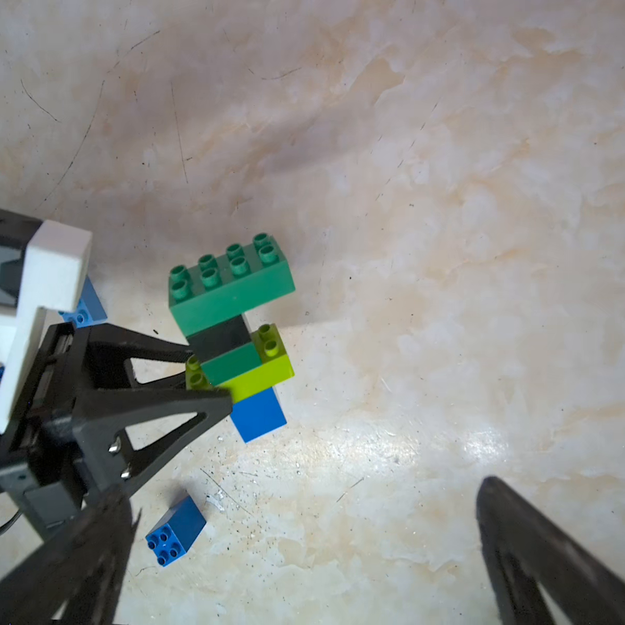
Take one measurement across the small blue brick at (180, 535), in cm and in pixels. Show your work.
Physical size ~ 3.7 cm
Edge pixels: (161, 518), (191, 546)
Apparent size = sqrt((191 - 161)**2 + (546 - 518)**2) = 41 px
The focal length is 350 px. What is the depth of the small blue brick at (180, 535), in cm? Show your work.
Depth = focal length * physical size / apparent size = 350 * 3.7 / 41 = 31.6 cm
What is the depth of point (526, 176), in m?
0.27
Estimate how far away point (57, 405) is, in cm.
17.5
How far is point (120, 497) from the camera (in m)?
0.09
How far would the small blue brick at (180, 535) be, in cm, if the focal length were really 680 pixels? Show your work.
Depth = focal length * physical size / apparent size = 680 * 3.7 / 41 = 61.4 cm
